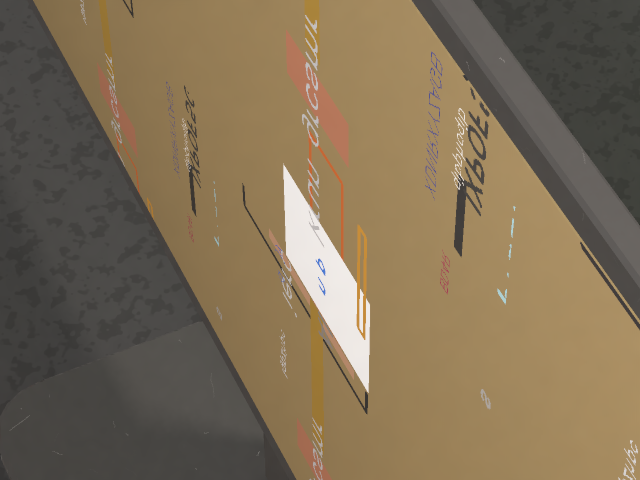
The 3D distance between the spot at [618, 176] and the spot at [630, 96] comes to 2 inches.
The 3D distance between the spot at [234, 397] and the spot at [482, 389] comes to 14 inches.
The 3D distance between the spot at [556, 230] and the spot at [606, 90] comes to 22 inches.
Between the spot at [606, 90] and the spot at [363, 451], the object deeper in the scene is the spot at [606, 90].
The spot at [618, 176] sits 37 inches from the camera.
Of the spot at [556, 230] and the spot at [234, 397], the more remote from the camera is the spot at [234, 397].
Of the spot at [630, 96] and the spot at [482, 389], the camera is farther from the spot at [630, 96].
